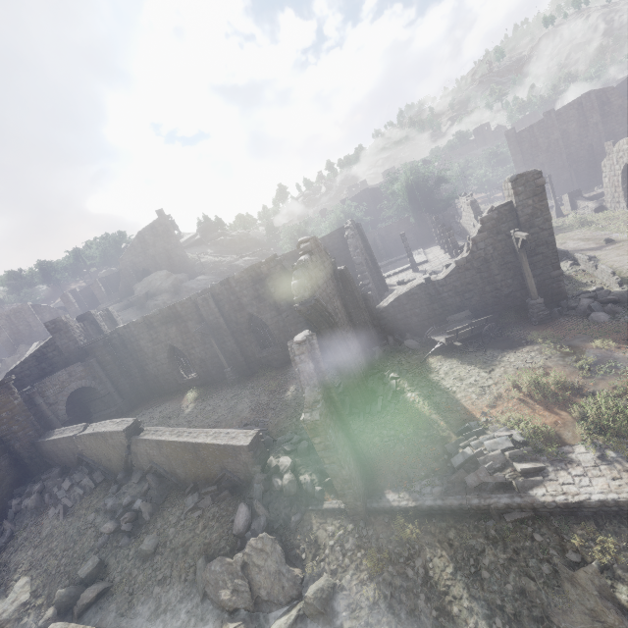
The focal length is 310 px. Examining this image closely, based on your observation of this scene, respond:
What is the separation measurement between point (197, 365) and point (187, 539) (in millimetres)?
13684

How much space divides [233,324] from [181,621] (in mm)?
15340

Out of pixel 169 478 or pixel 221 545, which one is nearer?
pixel 221 545

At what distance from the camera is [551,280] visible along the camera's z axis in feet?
53.7

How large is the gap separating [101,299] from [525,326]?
194 ft

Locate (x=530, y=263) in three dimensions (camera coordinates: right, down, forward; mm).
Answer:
(11208, -2618, 16266)

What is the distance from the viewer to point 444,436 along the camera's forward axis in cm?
1111

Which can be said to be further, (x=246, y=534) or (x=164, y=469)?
(x=164, y=469)

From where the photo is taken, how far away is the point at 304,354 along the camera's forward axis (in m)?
9.99

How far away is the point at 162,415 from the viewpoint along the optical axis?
2138 cm

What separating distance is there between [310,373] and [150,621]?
9348 millimetres

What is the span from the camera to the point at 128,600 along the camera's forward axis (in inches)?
424

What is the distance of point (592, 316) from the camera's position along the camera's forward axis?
46.2 feet

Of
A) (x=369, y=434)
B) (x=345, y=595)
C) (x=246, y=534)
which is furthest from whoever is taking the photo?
(x=369, y=434)

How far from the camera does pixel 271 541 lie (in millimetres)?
9539

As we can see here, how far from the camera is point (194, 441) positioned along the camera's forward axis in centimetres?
1277

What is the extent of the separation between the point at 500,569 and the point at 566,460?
347 cm

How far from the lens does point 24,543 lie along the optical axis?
47.8ft

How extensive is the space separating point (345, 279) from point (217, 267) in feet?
145

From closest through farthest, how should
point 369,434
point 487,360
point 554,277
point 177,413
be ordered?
point 369,434 < point 487,360 < point 554,277 < point 177,413

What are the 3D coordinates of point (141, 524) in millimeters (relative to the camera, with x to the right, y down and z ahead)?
(-7198, 8798, 13125)

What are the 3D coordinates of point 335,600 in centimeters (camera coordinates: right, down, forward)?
(57, 775, 851)

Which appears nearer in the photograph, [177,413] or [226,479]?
[226,479]
